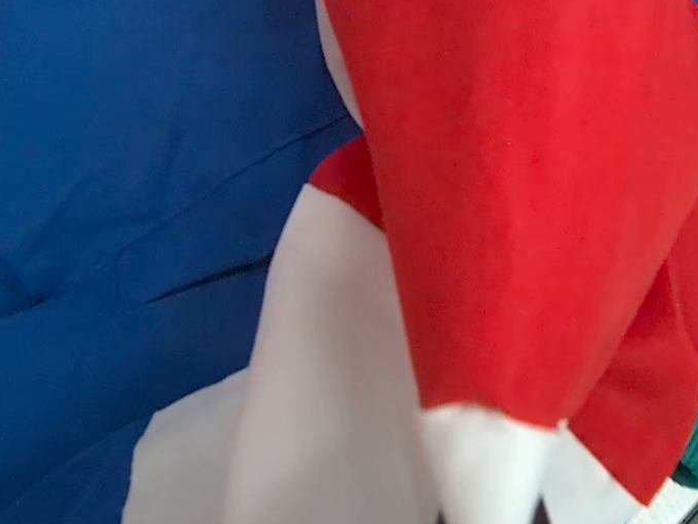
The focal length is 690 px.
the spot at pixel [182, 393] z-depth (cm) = 17.2
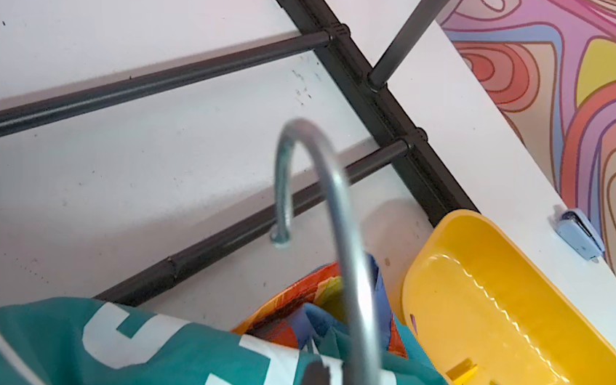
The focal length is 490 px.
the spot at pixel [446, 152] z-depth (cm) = 61.3
